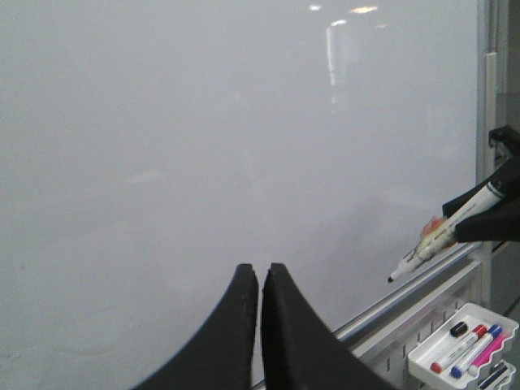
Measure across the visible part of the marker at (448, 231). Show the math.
True size ~ 13.0 cm
Edge pixels: (388, 282), (498, 190)
Size in the image = sqrt((498 - 388)**2 + (282 - 190)**2) = 143 px
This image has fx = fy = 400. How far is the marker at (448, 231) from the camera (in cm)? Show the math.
Depth = focal length * true size / size in the image = 400 * 13.0 / 143 = 36.4 cm
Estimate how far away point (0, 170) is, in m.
0.25
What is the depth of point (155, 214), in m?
0.31
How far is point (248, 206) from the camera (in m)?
0.37
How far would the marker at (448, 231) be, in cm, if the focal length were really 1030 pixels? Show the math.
Depth = focal length * true size / size in the image = 1030 * 13.0 / 143 = 93.6 cm
